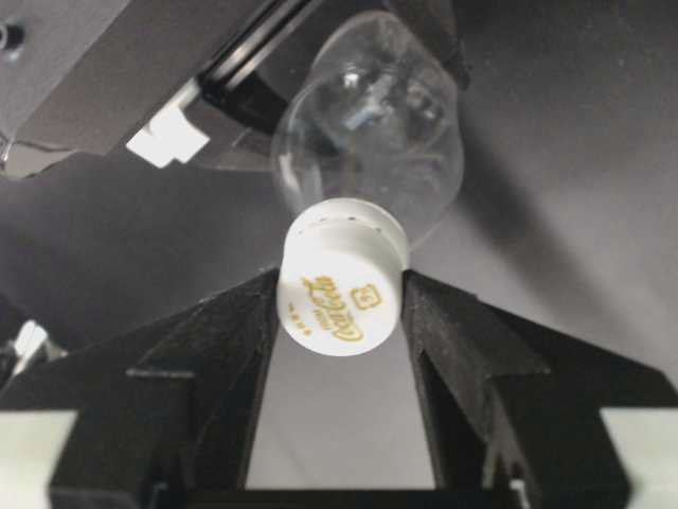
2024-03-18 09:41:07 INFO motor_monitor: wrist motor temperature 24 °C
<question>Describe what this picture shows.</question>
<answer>A clear bottle with a white cap printed in yellow is seen from its cap end, between the dark fingers of a gripper, with a grey surface behind it.</answer>
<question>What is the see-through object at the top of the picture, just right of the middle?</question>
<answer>A clear plastic bottle</answer>
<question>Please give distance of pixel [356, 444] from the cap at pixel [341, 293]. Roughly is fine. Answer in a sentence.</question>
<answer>That's roughly 32 cm.</answer>
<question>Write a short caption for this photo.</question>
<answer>A gripper's dark fingers close in on a capped clear bottle.</answer>
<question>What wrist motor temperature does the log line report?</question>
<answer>The log line reports a wrist motor temperature of 24 °C.</answer>
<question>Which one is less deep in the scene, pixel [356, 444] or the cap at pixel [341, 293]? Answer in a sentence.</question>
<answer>The cap at pixel [341, 293] is the nearer one.</answer>
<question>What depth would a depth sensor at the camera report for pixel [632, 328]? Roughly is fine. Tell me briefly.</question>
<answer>Looks like 37 cm.</answer>
